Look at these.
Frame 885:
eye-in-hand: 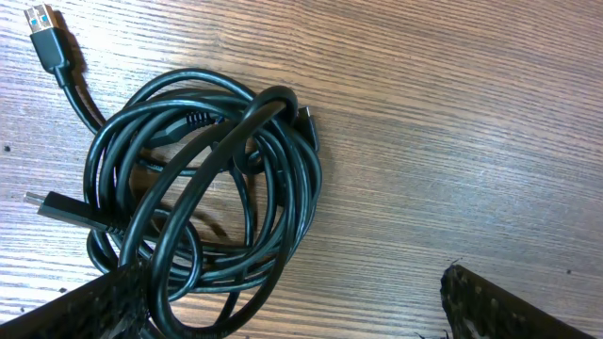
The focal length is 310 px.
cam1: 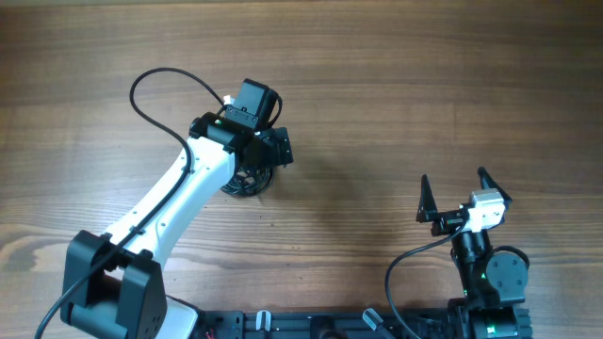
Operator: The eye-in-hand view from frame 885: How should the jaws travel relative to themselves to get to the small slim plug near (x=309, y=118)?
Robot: Right by 0.5 centimetres, then up by 2.2 centimetres, then forward by 9.9 centimetres.
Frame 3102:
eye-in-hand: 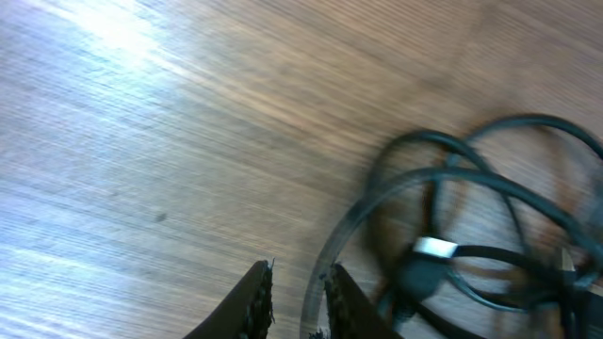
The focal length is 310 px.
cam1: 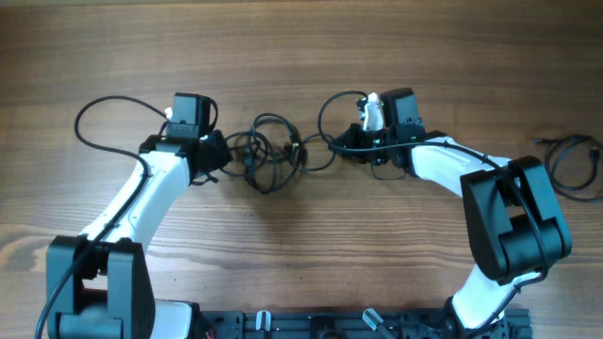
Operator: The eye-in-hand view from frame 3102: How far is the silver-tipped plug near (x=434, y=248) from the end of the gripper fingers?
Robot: Approximately 9.6 centimetres.
